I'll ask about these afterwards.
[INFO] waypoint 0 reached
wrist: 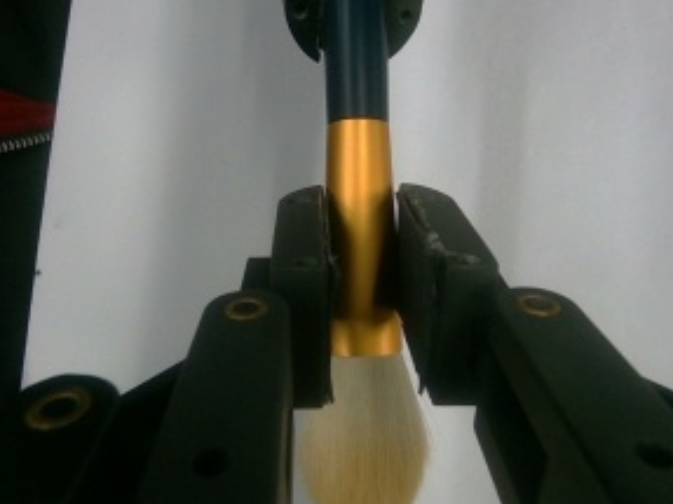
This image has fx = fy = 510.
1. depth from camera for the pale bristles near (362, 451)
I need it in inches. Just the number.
3.6
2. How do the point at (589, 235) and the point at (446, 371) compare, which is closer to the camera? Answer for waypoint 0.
point at (446, 371)
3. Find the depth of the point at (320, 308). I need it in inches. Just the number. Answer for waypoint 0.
2.9
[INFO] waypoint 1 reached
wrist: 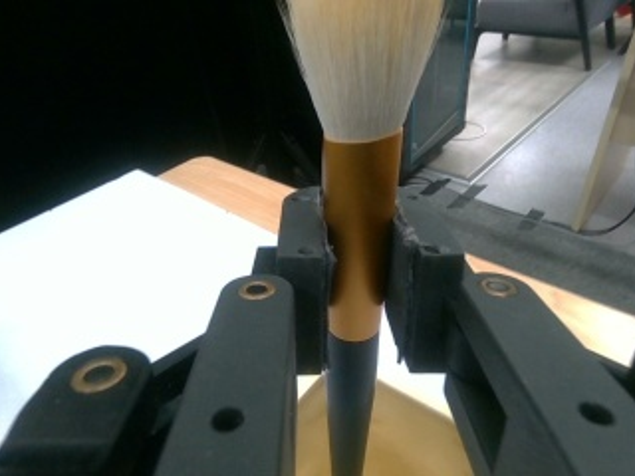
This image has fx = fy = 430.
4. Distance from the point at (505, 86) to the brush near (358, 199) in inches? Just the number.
110.7
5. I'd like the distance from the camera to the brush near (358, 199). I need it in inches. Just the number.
3.6
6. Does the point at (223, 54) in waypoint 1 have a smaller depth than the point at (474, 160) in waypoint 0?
no
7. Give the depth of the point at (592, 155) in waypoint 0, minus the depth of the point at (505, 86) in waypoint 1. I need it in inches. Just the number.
-92.2
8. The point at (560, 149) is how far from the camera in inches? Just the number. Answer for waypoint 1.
72.9
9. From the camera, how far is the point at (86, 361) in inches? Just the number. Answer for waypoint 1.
2.4
